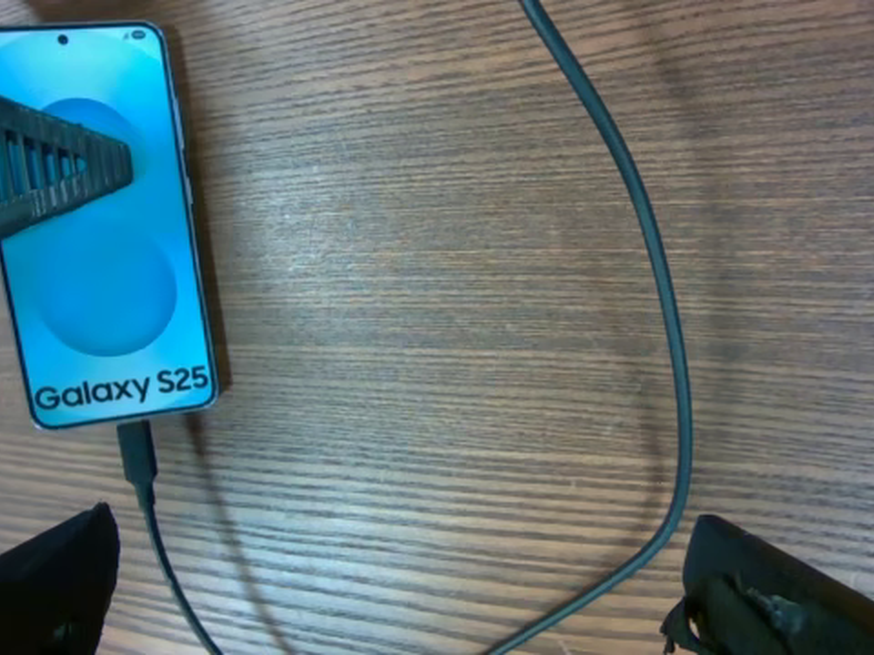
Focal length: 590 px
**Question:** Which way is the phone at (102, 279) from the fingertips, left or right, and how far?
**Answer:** left: 10.9 centimetres

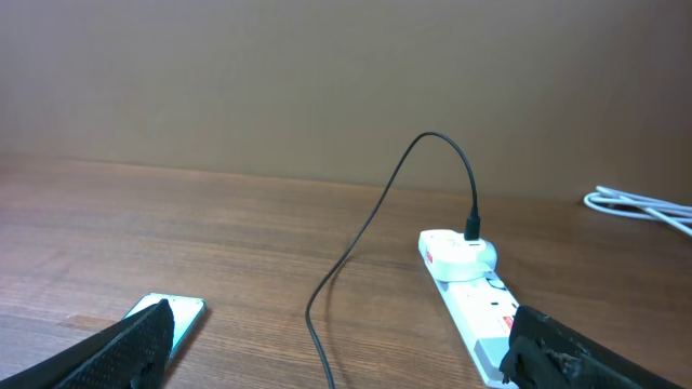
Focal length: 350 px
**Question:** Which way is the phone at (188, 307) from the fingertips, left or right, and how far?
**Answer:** left: 15.0 centimetres

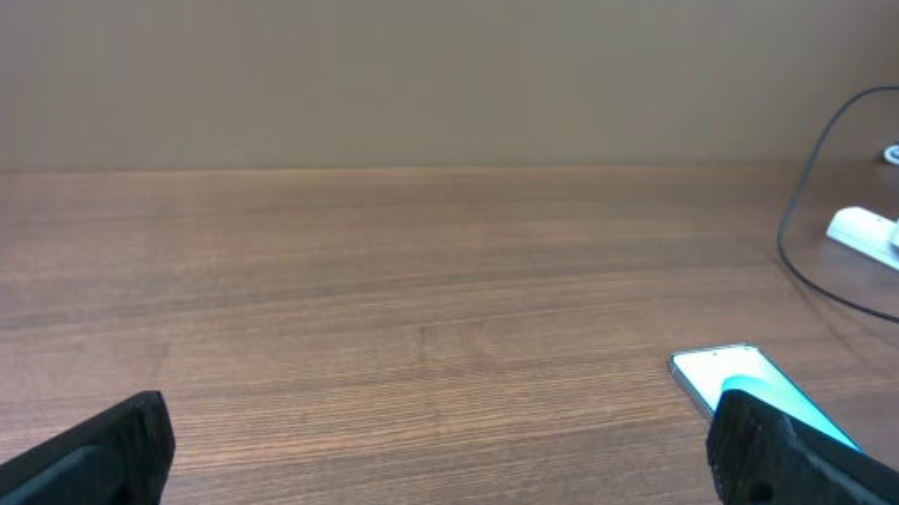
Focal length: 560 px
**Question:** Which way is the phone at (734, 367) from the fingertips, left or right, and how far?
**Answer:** right: 19.1 centimetres

